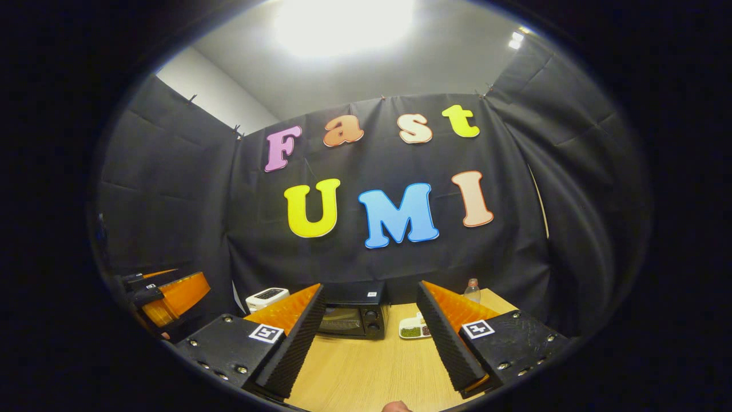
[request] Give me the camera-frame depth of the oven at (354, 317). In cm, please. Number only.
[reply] 50.2
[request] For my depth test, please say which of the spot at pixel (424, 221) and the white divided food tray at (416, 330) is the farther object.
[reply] spot at pixel (424, 221)
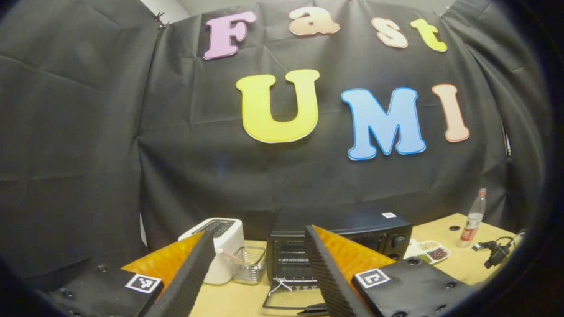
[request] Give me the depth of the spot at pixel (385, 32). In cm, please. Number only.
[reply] 75.0
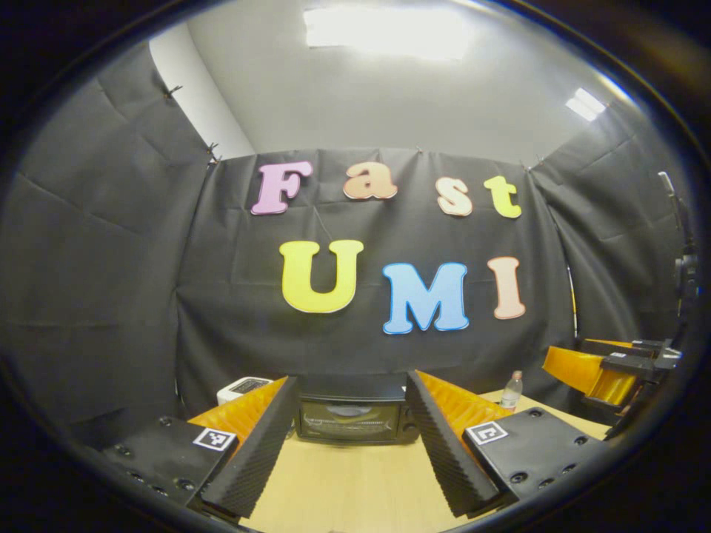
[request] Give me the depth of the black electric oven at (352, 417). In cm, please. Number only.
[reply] 52.0
